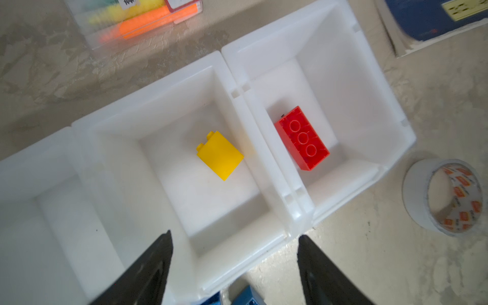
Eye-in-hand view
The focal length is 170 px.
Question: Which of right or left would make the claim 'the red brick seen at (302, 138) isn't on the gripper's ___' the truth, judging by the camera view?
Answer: left

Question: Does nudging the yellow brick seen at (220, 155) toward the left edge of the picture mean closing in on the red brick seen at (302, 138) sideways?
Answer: no

